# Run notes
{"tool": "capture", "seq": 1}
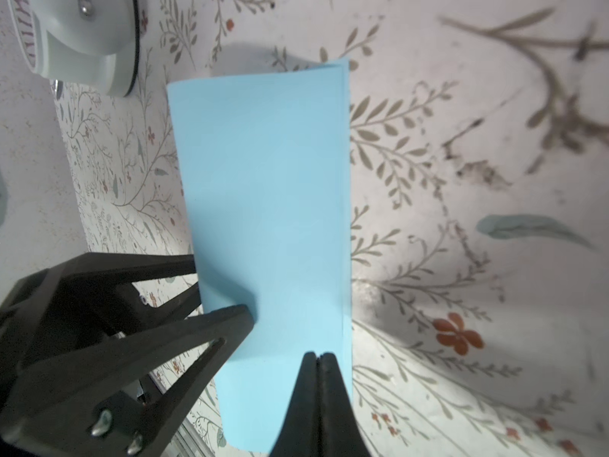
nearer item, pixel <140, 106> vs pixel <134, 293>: pixel <134, 293>
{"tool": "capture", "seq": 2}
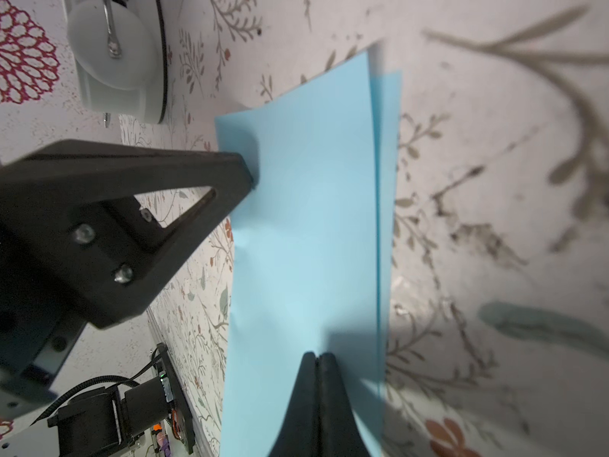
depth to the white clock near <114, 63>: 0.177m
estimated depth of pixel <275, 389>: 0.131m
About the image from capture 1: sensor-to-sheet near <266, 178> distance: 0.113m
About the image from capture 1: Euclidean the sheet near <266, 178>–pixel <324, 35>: 0.056m
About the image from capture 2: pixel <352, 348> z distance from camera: 0.084m
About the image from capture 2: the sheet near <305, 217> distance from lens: 0.091m
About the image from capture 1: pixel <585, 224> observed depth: 0.057m
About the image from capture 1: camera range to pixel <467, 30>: 0.065m
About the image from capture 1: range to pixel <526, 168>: 0.062m
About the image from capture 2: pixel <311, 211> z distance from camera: 0.088m
